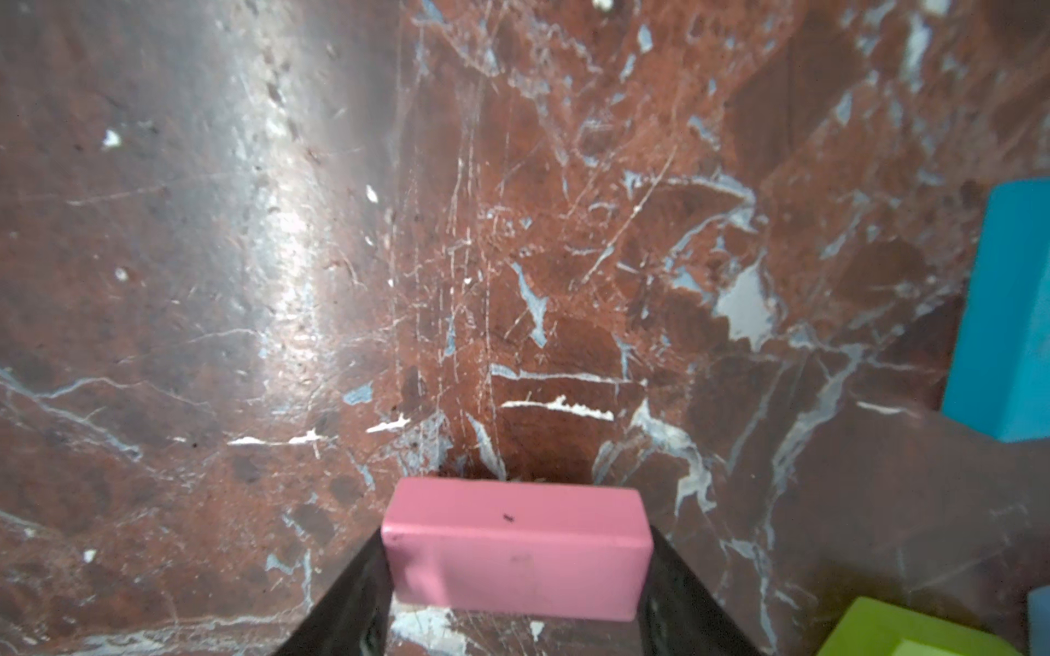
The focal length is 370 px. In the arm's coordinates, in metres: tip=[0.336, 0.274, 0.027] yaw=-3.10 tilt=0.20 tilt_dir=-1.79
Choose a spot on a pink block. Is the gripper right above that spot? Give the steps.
Pink block: at (517, 547)
Going straight down, the gripper lands at: (515, 539)
Offset right in the picture ~ -0.001 m
Offset up in the picture ~ 0.009 m, after correcting for the viewing angle (in raw pixels, the point is below the landing spot)
Picture right, in the arm's axes = (cos(yaw), sin(yaw)) = (cos(-3.10), sin(-3.10)) = (-0.999, -0.042)
Picture up, in the arm's axes = (-sin(yaw), cos(yaw)) = (0.042, -0.999)
Move = offset right * picture right + offset up * picture up = -0.001 * (-0.999, -0.042) + 0.009 * (0.042, -0.999) = (0.001, -0.009) m
Target = tip + move = (0.336, 0.274) + (0.001, -0.009) = (0.337, 0.265) m
Distance to move = sqrt(0.001**2 + (-0.009)**2) = 0.009 m
Lined up (within 0.02 m)? 0.009 < 0.02, so yes
